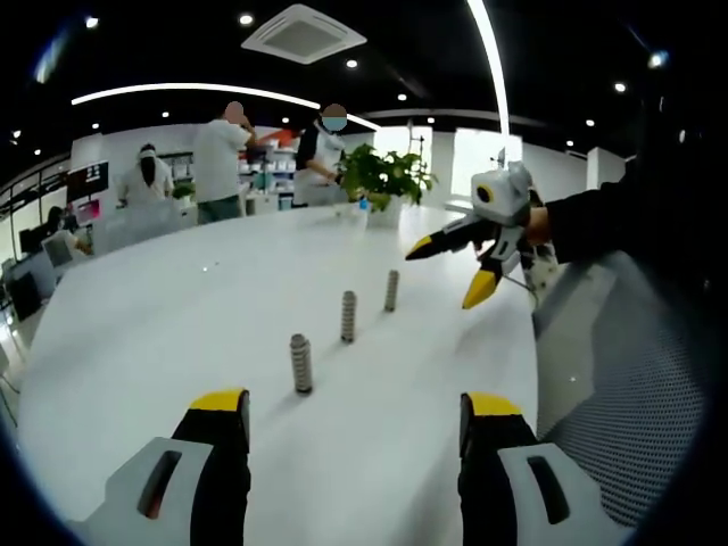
Say the depth of point (414,286). Report lengths in cm. Number only. -> 41.2
Tell me whether point (451,297) is closer to the camera than point (487,125). -> yes
How much farther from the camera is point (387,132) than point (355,482), in cm? Number only. -> 470.8
Is point (510,302) or is point (364,321) the farther one from the camera? -> point (510,302)
